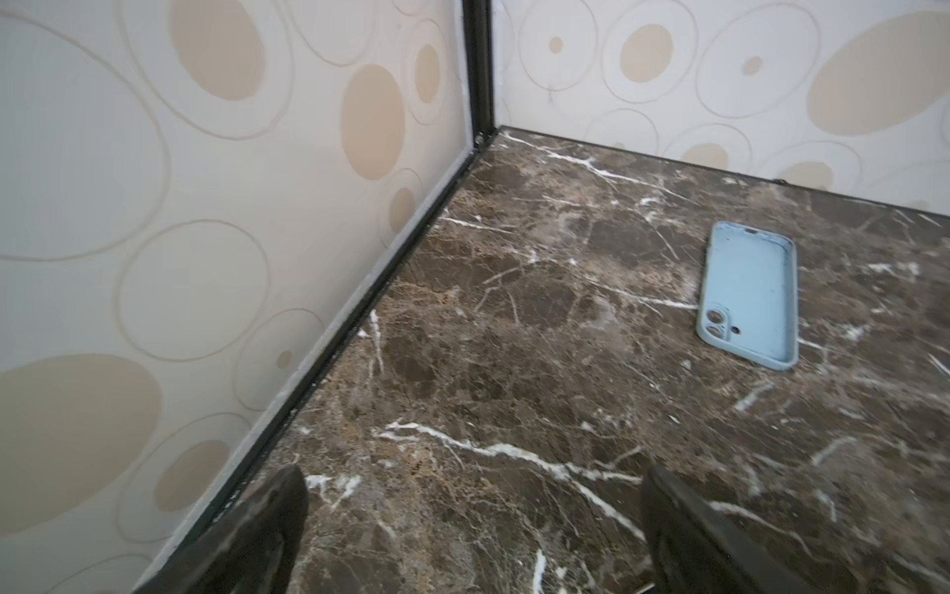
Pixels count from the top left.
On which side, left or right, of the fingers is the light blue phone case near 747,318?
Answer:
right
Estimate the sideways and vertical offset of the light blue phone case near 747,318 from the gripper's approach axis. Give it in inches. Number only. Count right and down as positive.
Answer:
[10.1, 2.6]
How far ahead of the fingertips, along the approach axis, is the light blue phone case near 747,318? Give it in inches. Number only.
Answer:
7.9
